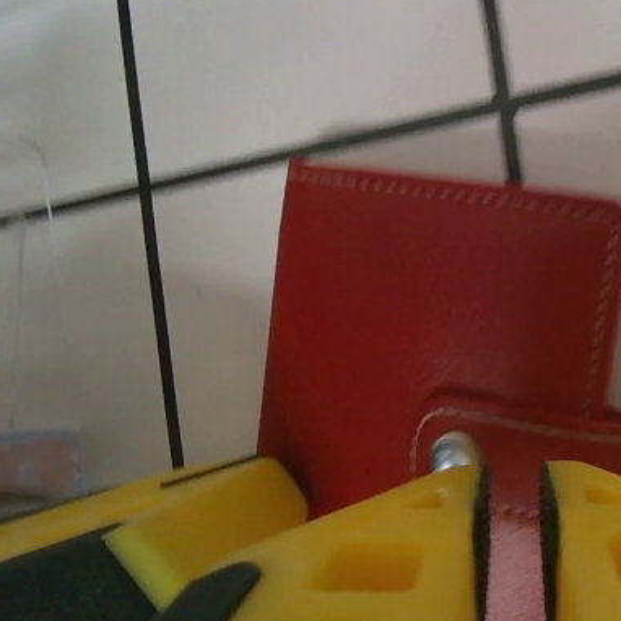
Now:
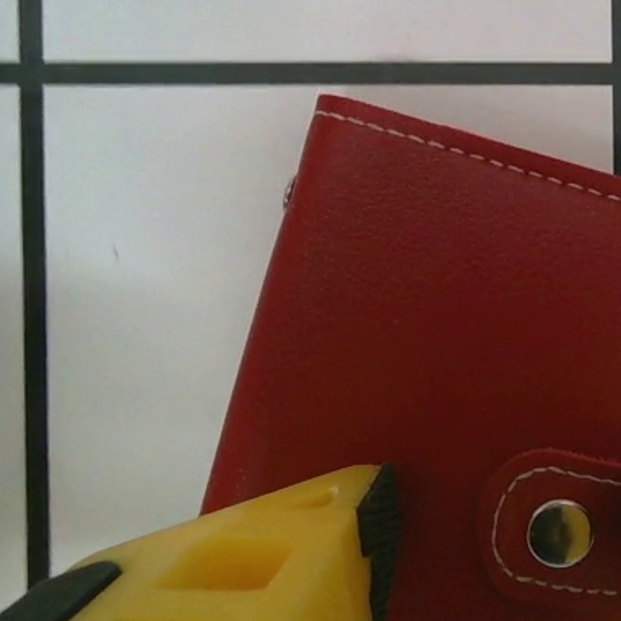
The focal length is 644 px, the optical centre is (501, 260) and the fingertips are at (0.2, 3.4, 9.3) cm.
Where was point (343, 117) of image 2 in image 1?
[304, 179]
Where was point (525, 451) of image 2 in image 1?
[433, 396]
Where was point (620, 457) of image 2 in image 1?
[504, 397]
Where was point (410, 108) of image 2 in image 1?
[352, 163]
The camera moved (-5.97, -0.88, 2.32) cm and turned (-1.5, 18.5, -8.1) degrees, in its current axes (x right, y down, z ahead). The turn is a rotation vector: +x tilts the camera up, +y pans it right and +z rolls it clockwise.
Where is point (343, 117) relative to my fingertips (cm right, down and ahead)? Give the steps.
Same point in image 1: (304, 179)
Lens distortion: small
Without the rotation = (304, 179) rotated by (1.5, -18.5, 8.1) degrees = (59, 98)
Shift in x = 59 - 343 = -284 px
Pixels from centre = 59 - 501 = -442 px
Depth = (focal length * move right - pixels from centre * move ahead) / shift = (644 * (-5.97) - (-442) * 2.32) / (-284) = (-3844.68 - (-1025.44)) / (-284) = -2819.24 / (-284) = 9.9 cm
Right of the camera = (x - centre x) * depth / focal length = (343 - 501) * 9.9 / 644 = -2.4 cm
Down from the camera = (y - centre y) * depth / focal length = (117 - 260) * 9.9 / 644 = -2.2 cm
From the fingertips = (right, down, depth) - fingertips = (-2.4, -2.2, 9.9) - (0.2, 3.4, 9.3) = (-2.6, -5.6, 0.6) cm
Would the fingertips close on that exact spot? no
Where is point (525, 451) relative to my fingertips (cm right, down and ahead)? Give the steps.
Same point in image 1: (433, 396)
Lens distortion: small
Without the rotation = (433, 396) rotated by (1.5, -18.5, 8.1) degrees = (189, 363)
Shift in x = 189 - 525 = -336 px
Pixels from centre = 189 - 501 = -312 px
Depth = (focal length * move right - pixels from centre * move ahead) / shift = (644 * (-5.97) - (-312) * 2.32) / (-336) = (-3844.68 - (-723.84)) / (-336) = -3120.84 / (-336) = 9.3 cm
Right of the camera = (x - centre x) * depth / focal length = (525 - 501) * 9.3 / 644 = 0.3 cm
Down from the camera = (y - centre y) * depth / focal length = (451 - 260) * 9.3 / 644 = 2.8 cm
From the fingertips = (right, down, depth) - fingertips = (0.3, 2.8, 9.3) - (0.2, 3.4, 9.3) = (0.1, -0.6, 0.0) cm
Would the fingertips close on that exact spot? yes
